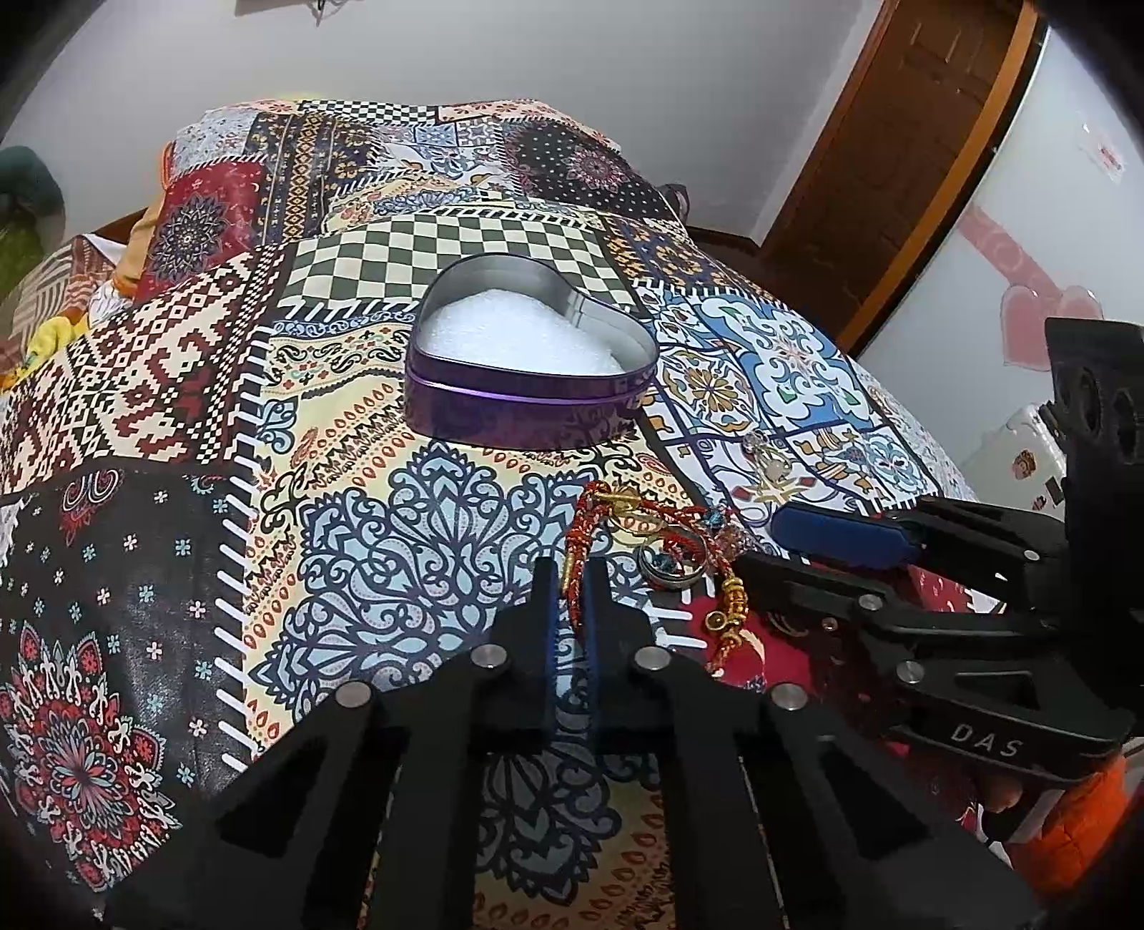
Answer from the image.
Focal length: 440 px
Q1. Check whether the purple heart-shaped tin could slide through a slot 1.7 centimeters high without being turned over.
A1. No

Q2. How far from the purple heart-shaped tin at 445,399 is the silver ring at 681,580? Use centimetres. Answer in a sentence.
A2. The purple heart-shaped tin at 445,399 lies at a distance from the silver ring at 681,580 of about 9.6 centimeters.

